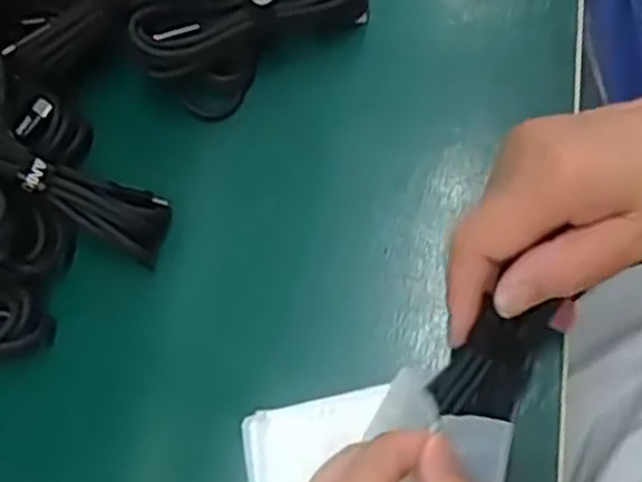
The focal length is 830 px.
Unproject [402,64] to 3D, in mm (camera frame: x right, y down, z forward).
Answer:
(40, -85, 398)

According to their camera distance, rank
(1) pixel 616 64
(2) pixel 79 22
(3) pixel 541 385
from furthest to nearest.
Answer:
(1) pixel 616 64 > (2) pixel 79 22 > (3) pixel 541 385

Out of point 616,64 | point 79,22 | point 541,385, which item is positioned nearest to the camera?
point 541,385

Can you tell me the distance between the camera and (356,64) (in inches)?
15.86

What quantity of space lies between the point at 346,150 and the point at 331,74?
0.039 m

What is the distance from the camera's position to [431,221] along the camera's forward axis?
1.224 feet

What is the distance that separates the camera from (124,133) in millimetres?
408

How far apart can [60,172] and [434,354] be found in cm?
17.6

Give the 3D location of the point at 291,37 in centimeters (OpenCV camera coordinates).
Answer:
(-1.4, -10.0, 40.9)

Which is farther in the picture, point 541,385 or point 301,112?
point 301,112

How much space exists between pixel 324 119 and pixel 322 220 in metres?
0.050

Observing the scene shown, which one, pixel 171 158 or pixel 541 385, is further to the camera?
pixel 171 158

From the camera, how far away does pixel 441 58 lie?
39.6 centimetres

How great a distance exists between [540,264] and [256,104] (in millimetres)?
171

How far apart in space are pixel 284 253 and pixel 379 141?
0.069 m

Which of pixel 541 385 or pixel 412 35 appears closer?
pixel 541 385

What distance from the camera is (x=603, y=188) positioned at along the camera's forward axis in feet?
0.950

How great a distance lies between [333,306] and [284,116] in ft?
0.314

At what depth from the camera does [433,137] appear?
1.262 ft

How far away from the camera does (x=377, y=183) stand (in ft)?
1.272

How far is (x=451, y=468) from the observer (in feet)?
0.959

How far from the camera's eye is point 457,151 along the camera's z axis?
37.9 centimetres

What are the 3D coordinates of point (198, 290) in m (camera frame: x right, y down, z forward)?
(-0.056, 0.023, 0.389)
